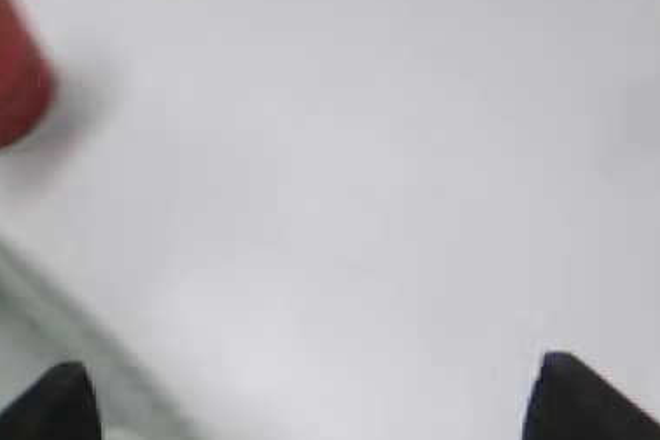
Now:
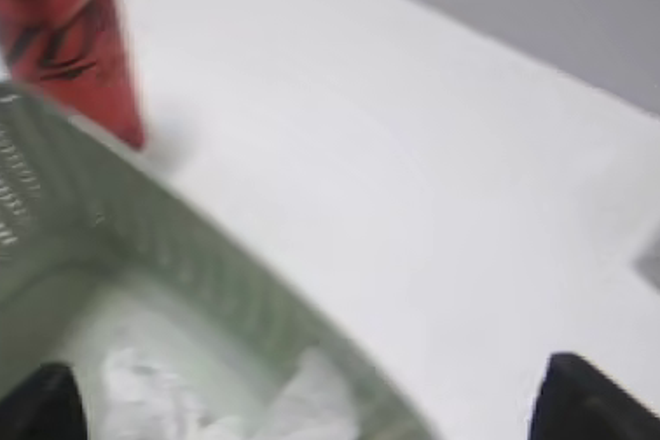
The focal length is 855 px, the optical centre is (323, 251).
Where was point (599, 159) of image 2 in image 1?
[629, 55]
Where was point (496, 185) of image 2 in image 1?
[499, 103]
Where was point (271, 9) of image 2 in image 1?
out of view
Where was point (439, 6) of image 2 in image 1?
out of view
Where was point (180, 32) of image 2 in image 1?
out of view
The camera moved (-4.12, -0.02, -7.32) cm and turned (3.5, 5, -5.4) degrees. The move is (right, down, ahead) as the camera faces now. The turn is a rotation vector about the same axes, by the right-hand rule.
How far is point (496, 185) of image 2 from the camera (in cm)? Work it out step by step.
Same point in image 1: (499, 103)
Lens distortion: small
Without the rotation = (499, 103) rotated by (-3.5, -5, 5.4) degrees = (432, 171)
Disparity in x = 432 - 496 = -64 px
Pixels from centre = 432 - 323 = 109 px
Depth = (focal length * move right - pixels from centre * move ahead) / disparity = (855 * (-4.12) - 109 * (-7.32)) / (-64) = (-3522.6 - (-797.88)) / (-64) = -2724.72 / (-64) = 42.6 cm
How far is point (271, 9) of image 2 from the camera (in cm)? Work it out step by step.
Same point in image 1: out of view, so can't triangulate
Depth by eye ~ 47.3 cm
